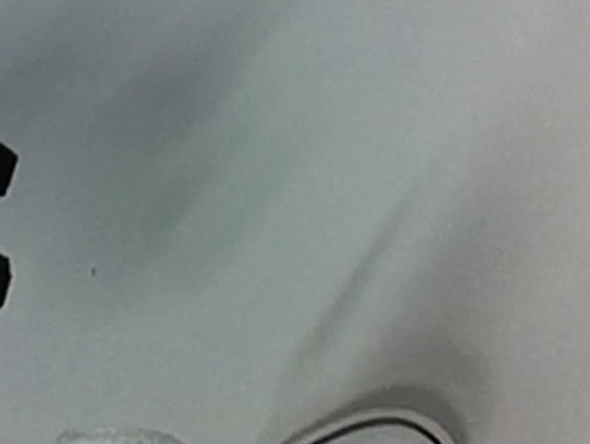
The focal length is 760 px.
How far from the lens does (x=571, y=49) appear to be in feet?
1.560

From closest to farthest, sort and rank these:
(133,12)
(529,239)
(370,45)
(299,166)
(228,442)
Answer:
(228,442)
(529,239)
(299,166)
(370,45)
(133,12)

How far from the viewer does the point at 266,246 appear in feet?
1.434

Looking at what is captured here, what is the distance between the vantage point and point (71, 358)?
416 millimetres

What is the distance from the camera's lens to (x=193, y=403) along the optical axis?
0.401 meters

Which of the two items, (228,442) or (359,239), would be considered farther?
(359,239)

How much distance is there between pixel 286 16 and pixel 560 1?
0.193 meters

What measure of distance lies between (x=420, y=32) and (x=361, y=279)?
17.8 centimetres

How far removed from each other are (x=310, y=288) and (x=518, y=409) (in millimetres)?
132

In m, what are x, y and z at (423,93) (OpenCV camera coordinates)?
(0.082, -0.079, 0.472)

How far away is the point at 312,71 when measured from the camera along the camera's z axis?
48.6cm

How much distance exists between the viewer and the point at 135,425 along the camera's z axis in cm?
39.7

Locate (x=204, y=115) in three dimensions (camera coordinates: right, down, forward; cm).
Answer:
(-5.8, -6.8, 48.0)

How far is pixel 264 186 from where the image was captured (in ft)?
1.491

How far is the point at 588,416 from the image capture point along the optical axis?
377 millimetres

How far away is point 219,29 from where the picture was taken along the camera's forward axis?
50.9 centimetres

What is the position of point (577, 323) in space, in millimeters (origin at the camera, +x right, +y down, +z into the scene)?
(155, 58, 400)

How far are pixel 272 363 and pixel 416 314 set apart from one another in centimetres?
8.1

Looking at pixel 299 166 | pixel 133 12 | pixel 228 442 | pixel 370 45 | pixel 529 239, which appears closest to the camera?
pixel 228 442

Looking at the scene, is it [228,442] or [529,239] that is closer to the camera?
[228,442]

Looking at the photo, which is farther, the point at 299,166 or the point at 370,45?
the point at 370,45

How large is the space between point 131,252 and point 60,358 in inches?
2.97

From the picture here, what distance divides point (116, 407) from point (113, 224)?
0.113m
